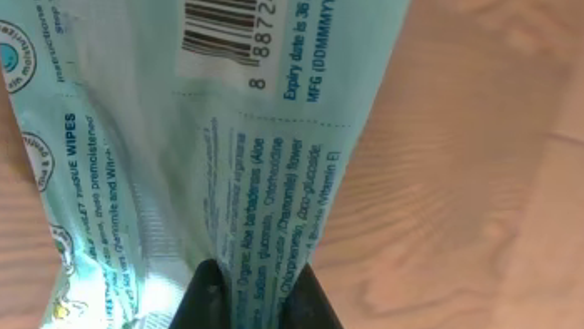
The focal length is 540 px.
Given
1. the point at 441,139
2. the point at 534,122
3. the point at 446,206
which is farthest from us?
the point at 534,122

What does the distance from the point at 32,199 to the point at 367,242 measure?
9.36 inches

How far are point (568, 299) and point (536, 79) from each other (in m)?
0.279

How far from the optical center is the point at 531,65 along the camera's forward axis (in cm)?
53.5

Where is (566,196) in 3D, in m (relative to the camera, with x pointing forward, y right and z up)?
(0.670, 0.319, -0.035)

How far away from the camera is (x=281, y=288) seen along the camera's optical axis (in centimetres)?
8.5

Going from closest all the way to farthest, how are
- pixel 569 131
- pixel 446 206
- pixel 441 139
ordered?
pixel 441 139 → pixel 446 206 → pixel 569 131

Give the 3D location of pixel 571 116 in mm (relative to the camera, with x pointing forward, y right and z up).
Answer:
(659, 325, 58)

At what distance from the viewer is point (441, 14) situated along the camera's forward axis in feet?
1.113

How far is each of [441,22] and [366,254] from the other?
154 mm

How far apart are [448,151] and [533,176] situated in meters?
0.311

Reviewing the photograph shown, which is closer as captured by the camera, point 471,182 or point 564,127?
point 471,182

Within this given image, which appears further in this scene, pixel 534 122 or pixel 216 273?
pixel 534 122

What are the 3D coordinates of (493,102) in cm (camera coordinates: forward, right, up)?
(47.3, 17.0, 5.4)

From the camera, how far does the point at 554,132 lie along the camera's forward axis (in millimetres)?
670

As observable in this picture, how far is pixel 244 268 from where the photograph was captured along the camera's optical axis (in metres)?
0.086

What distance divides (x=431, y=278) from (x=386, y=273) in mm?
103

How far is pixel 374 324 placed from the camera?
1.328ft

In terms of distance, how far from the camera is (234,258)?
3.39 inches

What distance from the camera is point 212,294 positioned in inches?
3.12

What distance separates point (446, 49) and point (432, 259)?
0.189m

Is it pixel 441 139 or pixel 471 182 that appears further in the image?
pixel 471 182

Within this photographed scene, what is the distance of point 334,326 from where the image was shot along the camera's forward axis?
0.071 meters
